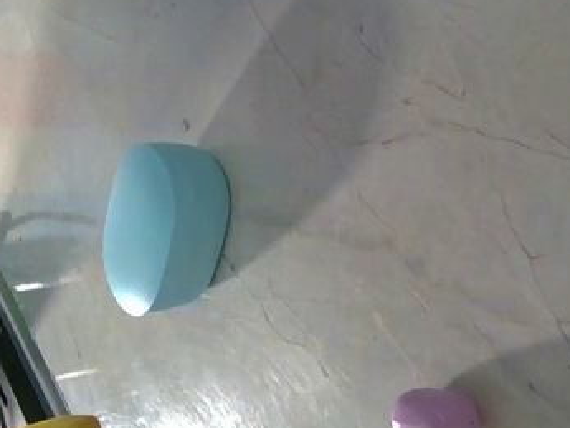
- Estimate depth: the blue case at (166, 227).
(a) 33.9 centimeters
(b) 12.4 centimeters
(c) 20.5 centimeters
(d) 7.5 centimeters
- (c) 20.5 centimeters
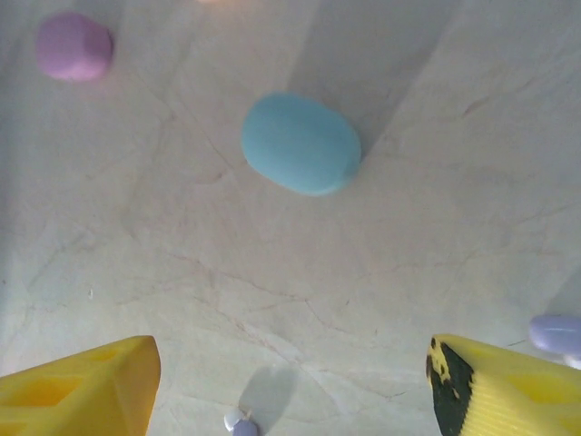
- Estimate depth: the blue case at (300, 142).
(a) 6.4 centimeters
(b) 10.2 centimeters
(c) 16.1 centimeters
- (c) 16.1 centimeters
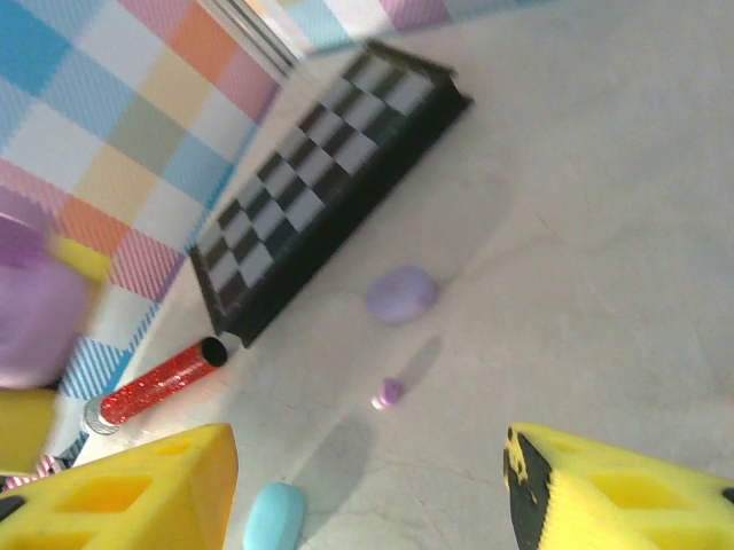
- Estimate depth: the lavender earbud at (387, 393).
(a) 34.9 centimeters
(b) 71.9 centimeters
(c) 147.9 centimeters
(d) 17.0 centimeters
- (a) 34.9 centimeters
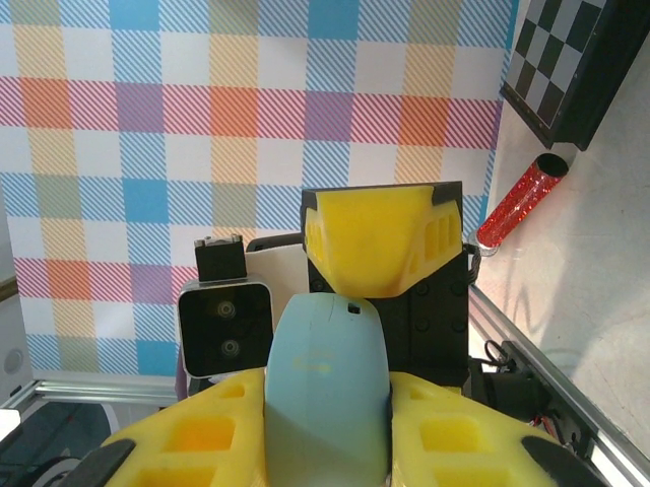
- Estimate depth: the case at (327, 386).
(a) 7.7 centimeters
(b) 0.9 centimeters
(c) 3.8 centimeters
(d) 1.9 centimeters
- (a) 7.7 centimeters
